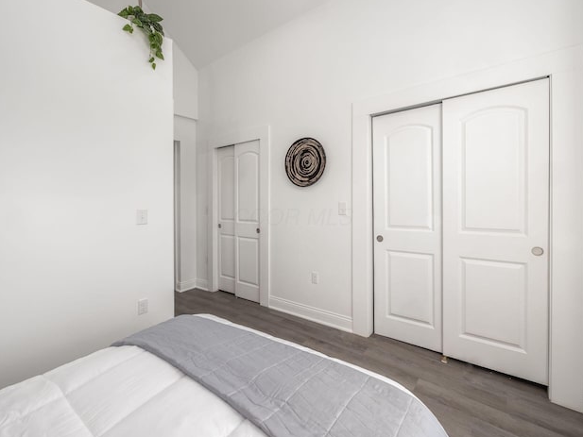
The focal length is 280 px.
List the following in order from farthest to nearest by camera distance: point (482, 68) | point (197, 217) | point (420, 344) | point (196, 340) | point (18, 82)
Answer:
point (197, 217), point (420, 344), point (482, 68), point (18, 82), point (196, 340)

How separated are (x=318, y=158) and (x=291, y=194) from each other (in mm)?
498

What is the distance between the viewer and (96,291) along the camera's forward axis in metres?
1.87

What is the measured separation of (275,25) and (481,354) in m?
3.46

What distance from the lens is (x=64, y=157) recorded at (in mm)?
1720

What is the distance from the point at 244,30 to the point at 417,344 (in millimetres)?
3566

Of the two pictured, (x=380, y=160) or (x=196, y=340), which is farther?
(x=380, y=160)

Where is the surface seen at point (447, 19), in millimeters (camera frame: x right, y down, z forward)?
(1114, -1425, 1953)

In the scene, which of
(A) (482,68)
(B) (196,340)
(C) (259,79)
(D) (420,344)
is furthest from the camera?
(C) (259,79)

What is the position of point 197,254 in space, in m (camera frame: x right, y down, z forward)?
(-1.32, 0.50, 3.88)

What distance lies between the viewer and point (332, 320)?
2603mm

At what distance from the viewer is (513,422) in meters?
1.46

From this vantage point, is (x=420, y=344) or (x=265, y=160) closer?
(x=420, y=344)

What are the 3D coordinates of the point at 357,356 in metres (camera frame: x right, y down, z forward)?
(0.50, 1.05, 2.10)

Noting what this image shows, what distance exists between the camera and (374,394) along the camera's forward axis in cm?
86

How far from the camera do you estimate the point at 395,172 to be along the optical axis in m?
2.28

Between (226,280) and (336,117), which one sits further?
(226,280)

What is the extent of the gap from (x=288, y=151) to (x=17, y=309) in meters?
2.30

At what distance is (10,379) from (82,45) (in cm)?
204

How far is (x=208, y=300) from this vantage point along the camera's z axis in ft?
10.9

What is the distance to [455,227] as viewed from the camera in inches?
78.7

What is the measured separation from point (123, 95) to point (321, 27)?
184 cm

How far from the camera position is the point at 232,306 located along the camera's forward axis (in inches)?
124
